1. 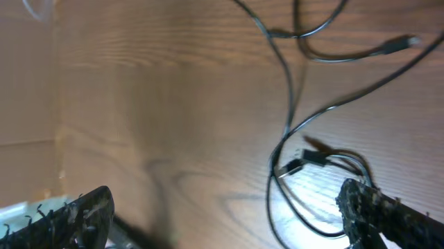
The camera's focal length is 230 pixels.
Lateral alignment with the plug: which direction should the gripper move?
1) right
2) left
1
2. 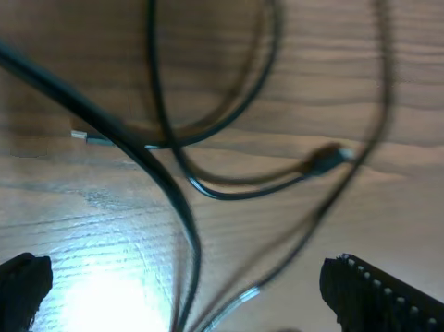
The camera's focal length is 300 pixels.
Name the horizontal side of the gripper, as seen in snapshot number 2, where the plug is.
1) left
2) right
2
